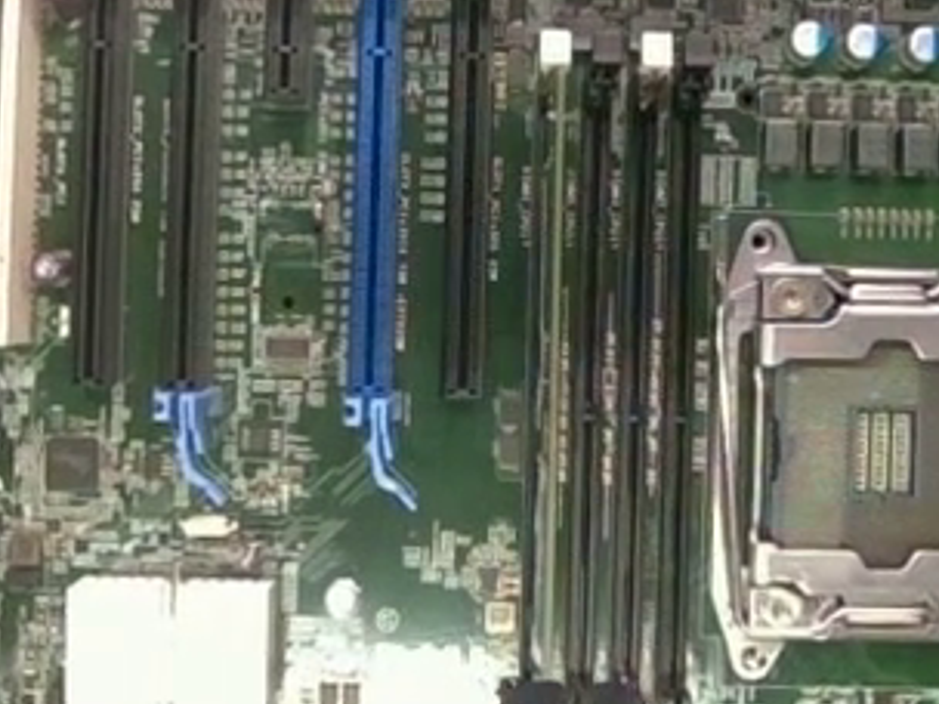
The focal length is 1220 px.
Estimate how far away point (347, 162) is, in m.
0.276
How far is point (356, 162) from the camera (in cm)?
27.1
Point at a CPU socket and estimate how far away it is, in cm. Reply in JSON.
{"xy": [884, 495], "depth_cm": 27.4}
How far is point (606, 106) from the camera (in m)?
0.273
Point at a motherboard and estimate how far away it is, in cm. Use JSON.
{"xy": [681, 257], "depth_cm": 27.5}
